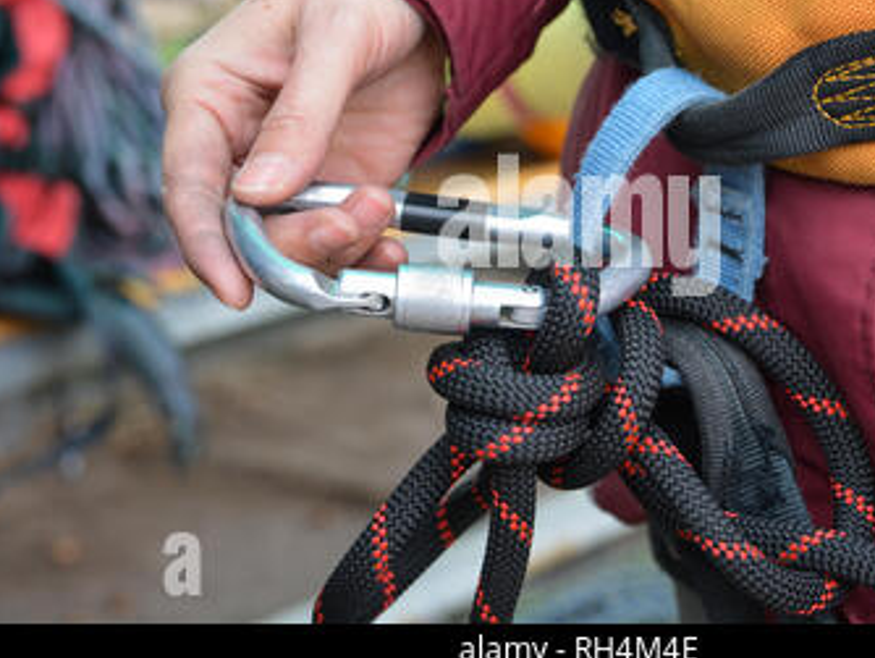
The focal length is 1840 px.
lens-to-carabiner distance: 474 millimeters
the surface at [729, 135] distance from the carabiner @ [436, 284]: 94 millimeters
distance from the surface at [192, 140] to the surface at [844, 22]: 186 millimeters
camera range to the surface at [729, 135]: 506 millimeters
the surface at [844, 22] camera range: 486 millimeters
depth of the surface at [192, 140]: 522 millimeters
